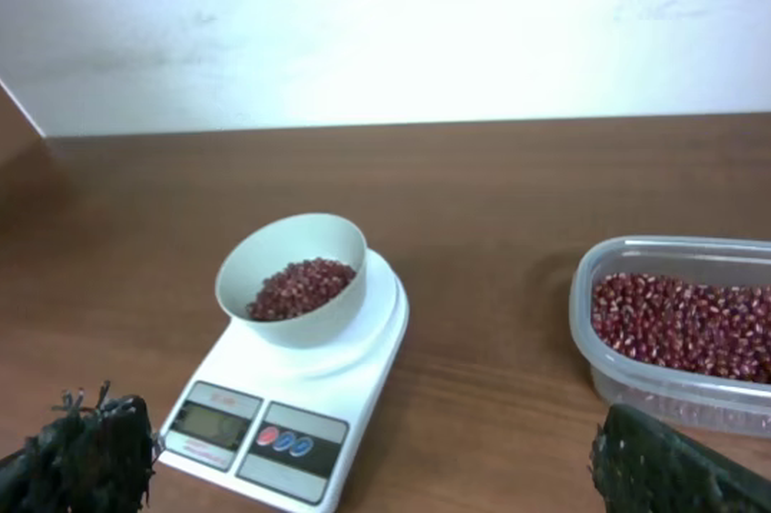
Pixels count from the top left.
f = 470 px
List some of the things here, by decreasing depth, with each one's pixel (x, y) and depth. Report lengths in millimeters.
1. white bowl: [267, 251]; 405 mm
2. red bean: [304, 287]; 388 mm
3. white digital kitchen scale: [278, 426]; 334 mm

